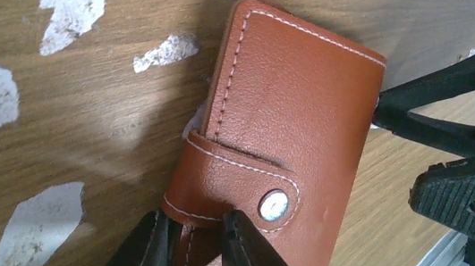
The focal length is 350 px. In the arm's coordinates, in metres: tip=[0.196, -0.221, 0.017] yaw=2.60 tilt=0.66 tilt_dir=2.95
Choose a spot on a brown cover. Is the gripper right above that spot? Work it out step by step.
Brown cover: pixel (295, 87)
Going straight down, the gripper lands at: (194, 232)
Error right in the picture ≈ 0.030 m
Error up in the picture ≈ 0.037 m
Picture right, in the arm's axes = (cos(yaw), sin(yaw)) = (cos(2.60), sin(2.60)) = (-0.857, 0.516)
Picture up, in the arm's axes = (-sin(yaw), cos(yaw)) = (-0.516, -0.857)
Move = error right × picture right + error up × picture up = 0.030 × (-0.857, 0.516) + 0.037 × (-0.516, -0.857) = (-0.045, -0.016) m
Target = tip + move = (0.196, -0.221) + (-0.045, -0.016) = (0.151, -0.237) m
Distance to move = √((-0.045)² + (-0.016)²) = 0.048 m
Lined up (within 0.02 m)? 0.048 ≥ 0.02, so no
